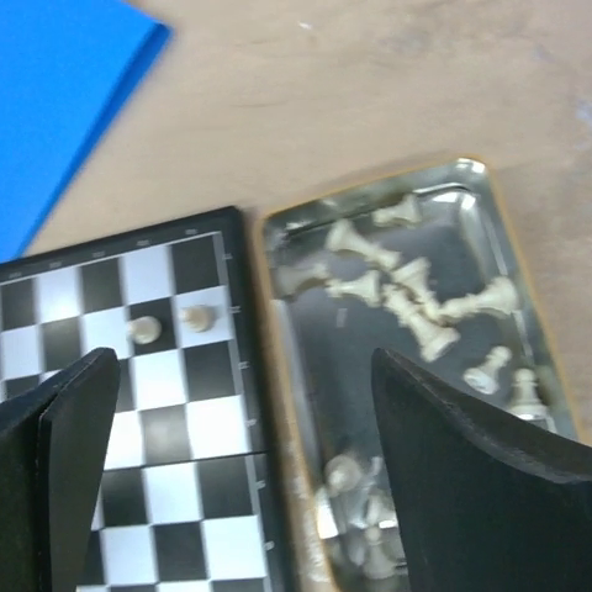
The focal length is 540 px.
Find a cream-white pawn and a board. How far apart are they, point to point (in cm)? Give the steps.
Cream-white pawn: at (342, 239), depth: about 29.4 cm
Board: at (190, 523), depth: about 29.6 cm
Difference across the image: about 17.8 cm
Depth difference = 29.6 - 29.4 = 0.2 cm
Straight-line distance = sqrt(difference across the image^2 + depth difference^2) = sqrt(17.8^2 + 0.2^2) = 17.8 cm
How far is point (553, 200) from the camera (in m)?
0.280
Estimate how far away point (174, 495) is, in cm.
30.1
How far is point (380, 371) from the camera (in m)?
0.136
